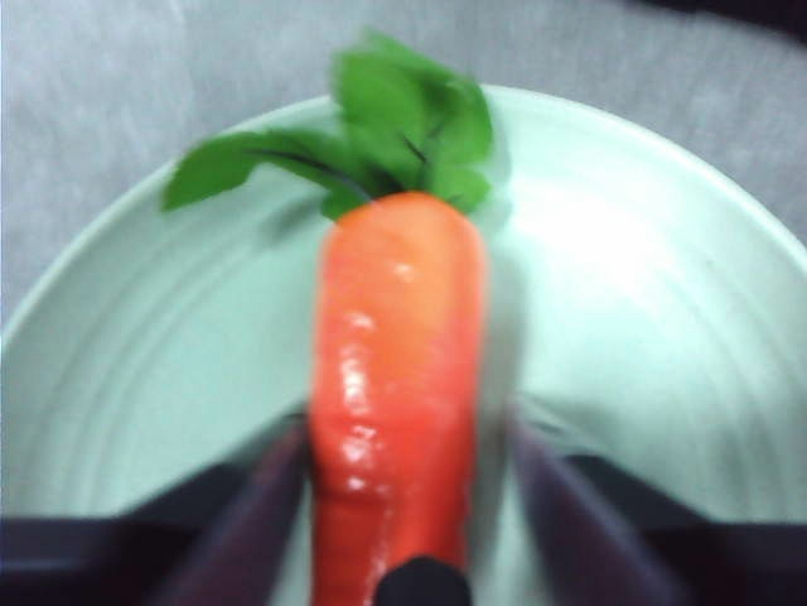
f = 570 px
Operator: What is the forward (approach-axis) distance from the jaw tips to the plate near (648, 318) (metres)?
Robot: 0.014 m
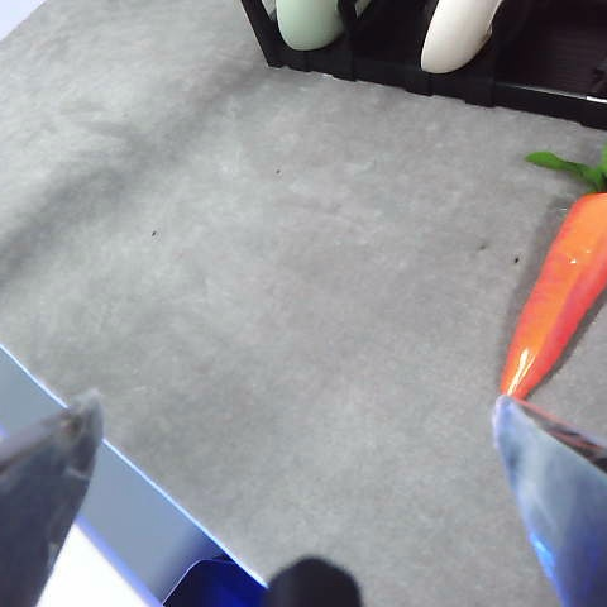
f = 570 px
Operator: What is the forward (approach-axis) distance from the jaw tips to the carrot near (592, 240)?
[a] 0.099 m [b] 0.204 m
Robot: [b]
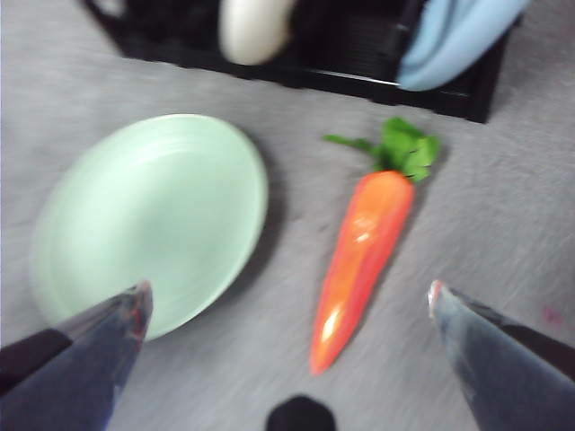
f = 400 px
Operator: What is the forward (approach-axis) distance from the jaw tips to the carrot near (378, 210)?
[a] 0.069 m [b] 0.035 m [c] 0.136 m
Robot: [c]
